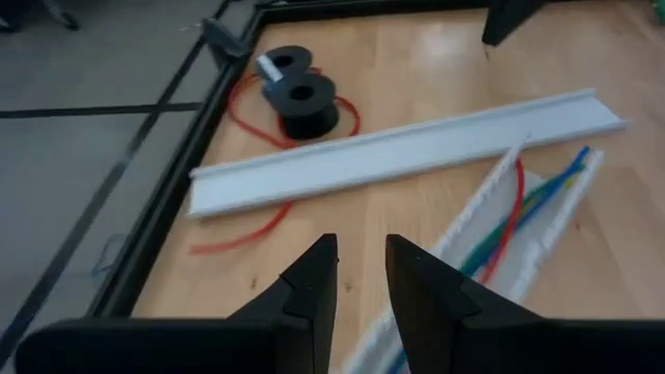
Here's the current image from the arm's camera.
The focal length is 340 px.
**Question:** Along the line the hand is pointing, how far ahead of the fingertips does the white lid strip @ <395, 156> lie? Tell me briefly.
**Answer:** 0.204 meters ahead.

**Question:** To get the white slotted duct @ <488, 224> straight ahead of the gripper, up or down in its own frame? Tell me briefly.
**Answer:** The gripper should go down.

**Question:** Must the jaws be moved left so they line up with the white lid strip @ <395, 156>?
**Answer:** no

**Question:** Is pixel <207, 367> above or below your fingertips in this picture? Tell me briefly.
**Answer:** Pixel <207, 367> appears below the fingertips in the picture.

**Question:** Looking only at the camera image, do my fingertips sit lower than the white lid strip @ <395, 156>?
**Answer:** Yes.

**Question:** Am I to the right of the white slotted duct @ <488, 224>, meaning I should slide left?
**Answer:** no

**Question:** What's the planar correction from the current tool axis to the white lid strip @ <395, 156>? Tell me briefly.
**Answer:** It's 0.044 meters to the right and 0.021 meters down.

